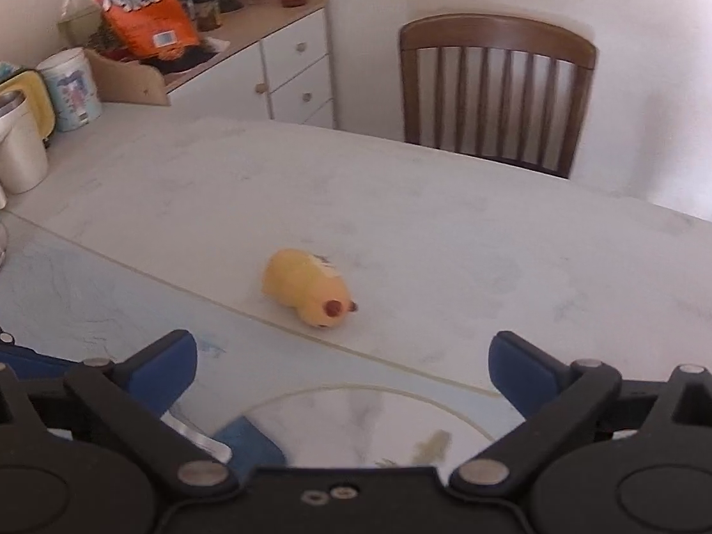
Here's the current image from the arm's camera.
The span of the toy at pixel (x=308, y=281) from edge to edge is 49 mm.
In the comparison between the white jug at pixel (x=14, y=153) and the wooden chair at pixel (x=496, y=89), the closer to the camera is the white jug.
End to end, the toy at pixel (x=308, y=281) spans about 78 mm.
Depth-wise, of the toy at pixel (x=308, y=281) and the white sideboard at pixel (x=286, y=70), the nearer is the toy.
